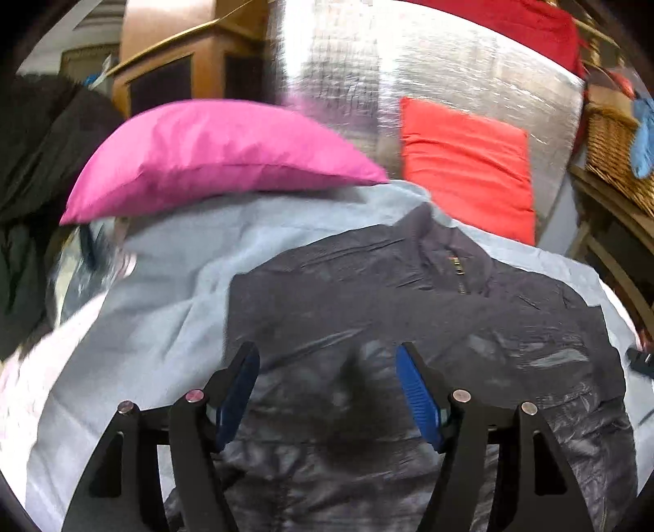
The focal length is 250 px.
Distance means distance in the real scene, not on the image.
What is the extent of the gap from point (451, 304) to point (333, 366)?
0.140 metres

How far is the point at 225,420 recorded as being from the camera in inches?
2.59

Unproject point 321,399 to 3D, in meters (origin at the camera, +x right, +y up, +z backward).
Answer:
(-0.003, -0.088, -0.172)

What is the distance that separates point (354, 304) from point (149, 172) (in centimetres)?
25.1

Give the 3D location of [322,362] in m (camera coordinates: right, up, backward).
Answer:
(-0.003, -0.066, -0.197)

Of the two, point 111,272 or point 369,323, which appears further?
point 111,272

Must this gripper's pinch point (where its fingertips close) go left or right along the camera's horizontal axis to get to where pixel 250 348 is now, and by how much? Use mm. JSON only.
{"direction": "left", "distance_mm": 32}

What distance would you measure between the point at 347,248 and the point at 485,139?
57.9cm

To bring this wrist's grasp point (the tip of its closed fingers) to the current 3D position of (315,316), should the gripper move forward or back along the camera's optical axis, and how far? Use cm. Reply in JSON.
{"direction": "forward", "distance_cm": 10.2}

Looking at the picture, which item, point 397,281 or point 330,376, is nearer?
point 330,376

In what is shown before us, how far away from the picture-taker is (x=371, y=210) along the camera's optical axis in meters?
0.339

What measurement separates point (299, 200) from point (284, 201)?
2.1cm

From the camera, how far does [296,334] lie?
21.7 cm

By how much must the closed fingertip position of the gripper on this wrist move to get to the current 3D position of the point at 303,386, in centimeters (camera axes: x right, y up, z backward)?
(-1.7, -4.6, -4.9)

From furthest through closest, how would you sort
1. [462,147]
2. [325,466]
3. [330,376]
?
1. [462,147]
2. [330,376]
3. [325,466]

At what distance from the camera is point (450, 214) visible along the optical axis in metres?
0.493

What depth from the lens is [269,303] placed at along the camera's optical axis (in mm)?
241

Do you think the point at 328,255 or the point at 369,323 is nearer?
the point at 369,323

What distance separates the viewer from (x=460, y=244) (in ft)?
1.081

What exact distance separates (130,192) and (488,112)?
2.803 ft

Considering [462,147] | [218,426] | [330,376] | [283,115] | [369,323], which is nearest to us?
[218,426]

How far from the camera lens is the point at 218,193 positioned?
269 mm

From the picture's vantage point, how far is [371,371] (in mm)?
190

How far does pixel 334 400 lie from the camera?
171 mm

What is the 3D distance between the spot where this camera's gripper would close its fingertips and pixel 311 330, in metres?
0.093

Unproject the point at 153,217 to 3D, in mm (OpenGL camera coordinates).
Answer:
(-254, 93, -301)

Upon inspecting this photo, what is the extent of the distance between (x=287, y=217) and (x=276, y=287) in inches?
4.07
